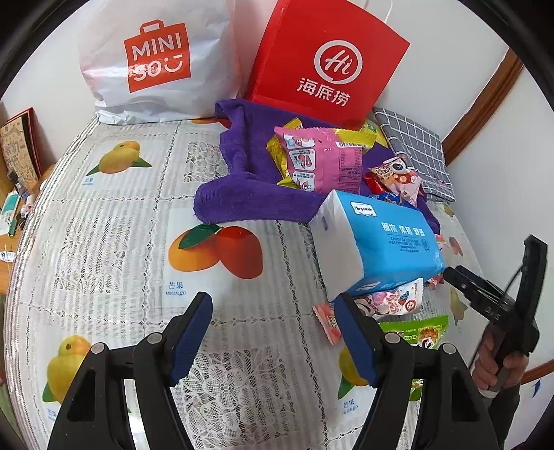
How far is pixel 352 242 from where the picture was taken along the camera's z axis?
0.159m

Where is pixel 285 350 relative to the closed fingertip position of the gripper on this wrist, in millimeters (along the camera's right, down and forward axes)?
(10, 51, 19)

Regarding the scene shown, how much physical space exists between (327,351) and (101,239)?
0.724 feet

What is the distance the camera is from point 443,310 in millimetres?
231

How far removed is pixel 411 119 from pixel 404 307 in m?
0.563

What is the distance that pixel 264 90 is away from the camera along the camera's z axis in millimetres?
281

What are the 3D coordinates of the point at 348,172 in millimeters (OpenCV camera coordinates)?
(74, -66, 192)

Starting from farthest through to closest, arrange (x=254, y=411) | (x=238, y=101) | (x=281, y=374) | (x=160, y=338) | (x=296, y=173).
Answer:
(x=238, y=101), (x=296, y=173), (x=281, y=374), (x=254, y=411), (x=160, y=338)

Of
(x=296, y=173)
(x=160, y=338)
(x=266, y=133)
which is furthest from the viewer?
(x=266, y=133)

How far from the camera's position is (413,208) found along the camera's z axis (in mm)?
244

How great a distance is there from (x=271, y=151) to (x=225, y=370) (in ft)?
0.808

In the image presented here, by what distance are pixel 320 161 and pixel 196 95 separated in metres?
0.209

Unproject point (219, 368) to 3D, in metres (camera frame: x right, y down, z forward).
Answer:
(-0.038, 0.091, 0.128)

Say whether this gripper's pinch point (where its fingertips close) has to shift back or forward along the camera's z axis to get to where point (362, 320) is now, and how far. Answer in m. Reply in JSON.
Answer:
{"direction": "back", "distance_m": 0.046}

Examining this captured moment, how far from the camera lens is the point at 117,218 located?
0.530 ft

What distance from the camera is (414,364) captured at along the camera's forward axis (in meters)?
0.054

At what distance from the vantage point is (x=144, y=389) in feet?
0.146

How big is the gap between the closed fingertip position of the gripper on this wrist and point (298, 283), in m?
0.062

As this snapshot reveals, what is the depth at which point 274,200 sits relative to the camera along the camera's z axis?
0.196m

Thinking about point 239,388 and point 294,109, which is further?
point 294,109

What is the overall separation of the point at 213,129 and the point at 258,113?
0.263 ft

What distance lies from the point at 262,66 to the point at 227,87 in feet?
0.210

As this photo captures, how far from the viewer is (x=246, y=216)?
0.201m

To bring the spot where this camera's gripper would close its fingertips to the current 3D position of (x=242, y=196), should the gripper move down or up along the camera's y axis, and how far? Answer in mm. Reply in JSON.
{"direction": "up", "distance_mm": 73}

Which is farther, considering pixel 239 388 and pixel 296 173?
pixel 296 173

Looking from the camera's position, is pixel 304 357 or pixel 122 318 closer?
pixel 122 318

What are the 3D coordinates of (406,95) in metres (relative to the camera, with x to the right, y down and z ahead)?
(0.352, -0.382, 0.379)
